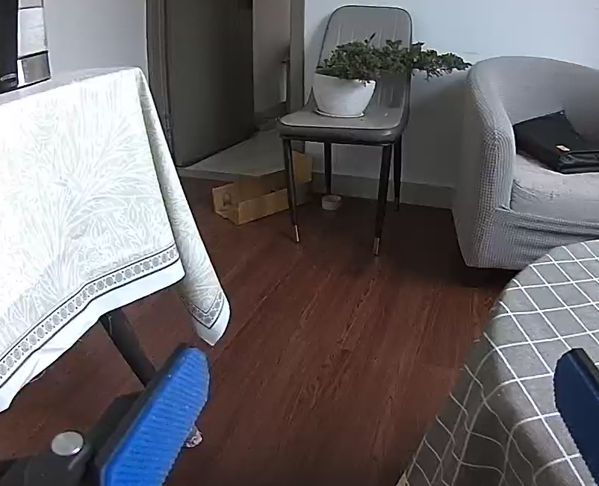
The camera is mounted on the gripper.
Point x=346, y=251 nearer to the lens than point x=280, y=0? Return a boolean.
true
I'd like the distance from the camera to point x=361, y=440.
871 millimetres
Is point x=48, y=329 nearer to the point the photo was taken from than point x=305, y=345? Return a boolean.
true
